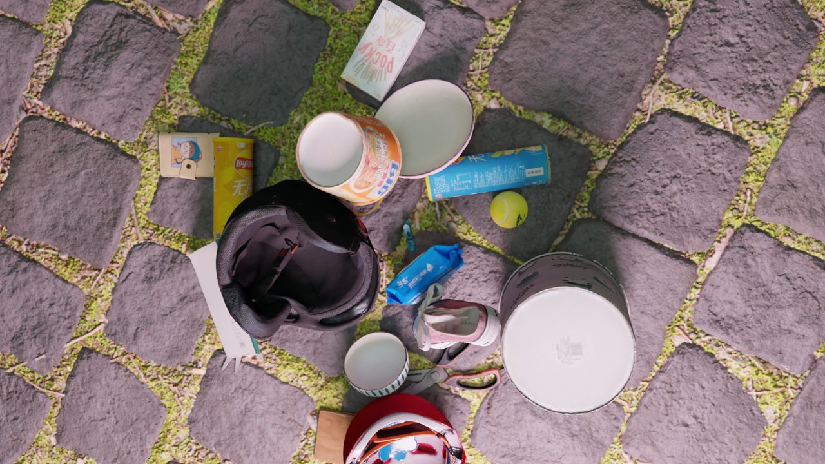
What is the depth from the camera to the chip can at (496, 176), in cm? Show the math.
Opposite edges: (426, 181), (550, 163)
Physical size across the view ≈ 21.7 cm
Apparent size = √((550 − 426)² + (181 − 163)²) = 125 px
Focal length ≈ 590 px
Depth = focal length × physical size ÷ apparent size = 590 × 21.7 ÷ 125 = 102.4 cm
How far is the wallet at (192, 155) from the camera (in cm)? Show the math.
Opposite edges: (159, 155), (214, 155)
Physical size across the view ≈ 10.1 cm
Apparent size = 214 − 159 = 55 px
Depth = focal length × physical size ÷ apparent size = 590 × 10.1 ÷ 55 = 108.3 cm
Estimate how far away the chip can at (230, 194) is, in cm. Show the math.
Opposite edges: (217, 137), (217, 238)
Physical size across the view ≈ 18.3 cm
Apparent size = 238 − 137 = 101 px
Depth = focal length × physical size ÷ apparent size = 590 × 18.3 ÷ 101 = 106.9 cm
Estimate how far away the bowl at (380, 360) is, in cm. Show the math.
Opposite edges: (378, 331), (378, 397)
Physical size across the view ≈ 11.8 cm
Apparent size = 397 − 331 = 66 px
Depth = focal length × physical size ÷ apparent size = 590 × 11.8 ÷ 66 = 105.5 cm
